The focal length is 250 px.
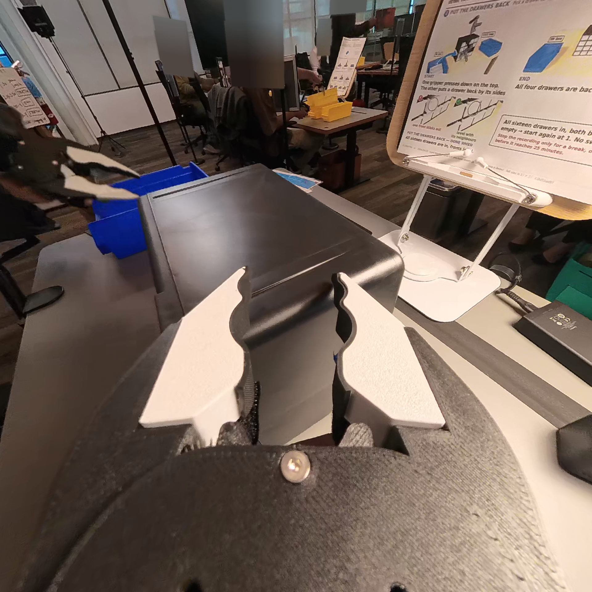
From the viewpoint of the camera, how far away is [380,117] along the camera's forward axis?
2.27 meters

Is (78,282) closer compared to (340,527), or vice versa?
(340,527)

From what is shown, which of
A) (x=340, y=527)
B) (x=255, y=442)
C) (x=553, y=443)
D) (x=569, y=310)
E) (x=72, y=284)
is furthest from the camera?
(x=72, y=284)

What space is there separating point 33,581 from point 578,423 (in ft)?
1.29

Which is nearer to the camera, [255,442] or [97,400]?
[255,442]

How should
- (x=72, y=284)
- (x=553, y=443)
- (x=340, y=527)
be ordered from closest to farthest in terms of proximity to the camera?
(x=340, y=527) → (x=553, y=443) → (x=72, y=284)

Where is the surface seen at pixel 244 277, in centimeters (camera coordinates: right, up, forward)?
(-2.6, 0.9, 12.4)

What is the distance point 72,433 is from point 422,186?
65.4 cm

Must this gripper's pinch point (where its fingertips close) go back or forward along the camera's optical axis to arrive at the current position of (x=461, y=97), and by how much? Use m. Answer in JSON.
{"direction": "forward", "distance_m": 0.190}

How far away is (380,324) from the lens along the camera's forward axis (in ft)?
0.31

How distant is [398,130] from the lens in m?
0.44

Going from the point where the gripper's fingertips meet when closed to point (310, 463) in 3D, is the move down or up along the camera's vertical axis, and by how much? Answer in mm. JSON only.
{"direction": "down", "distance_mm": 49}

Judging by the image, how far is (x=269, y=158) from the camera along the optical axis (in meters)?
2.33

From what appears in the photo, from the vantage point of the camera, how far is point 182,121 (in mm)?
3624

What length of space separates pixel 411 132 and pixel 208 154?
446.5cm

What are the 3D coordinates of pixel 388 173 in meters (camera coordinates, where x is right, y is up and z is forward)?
(1.083, 1.431, 2.892)

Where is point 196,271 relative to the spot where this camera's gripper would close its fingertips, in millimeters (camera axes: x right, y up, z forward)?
(-71, 3, 26)

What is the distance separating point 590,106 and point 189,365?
43.3 centimetres

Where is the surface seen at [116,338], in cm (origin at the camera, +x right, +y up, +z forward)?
(-30.6, -7.2, 42.3)

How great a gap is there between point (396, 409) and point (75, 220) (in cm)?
387.8

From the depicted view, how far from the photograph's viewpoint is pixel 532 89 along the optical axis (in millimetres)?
284

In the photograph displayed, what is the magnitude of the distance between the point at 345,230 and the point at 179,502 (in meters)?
0.19

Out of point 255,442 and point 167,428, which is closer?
point 167,428

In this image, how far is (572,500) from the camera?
233 millimetres

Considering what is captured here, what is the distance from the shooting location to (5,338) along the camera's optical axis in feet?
5.46

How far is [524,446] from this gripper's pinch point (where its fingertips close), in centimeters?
32.2

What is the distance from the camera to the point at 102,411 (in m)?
0.06
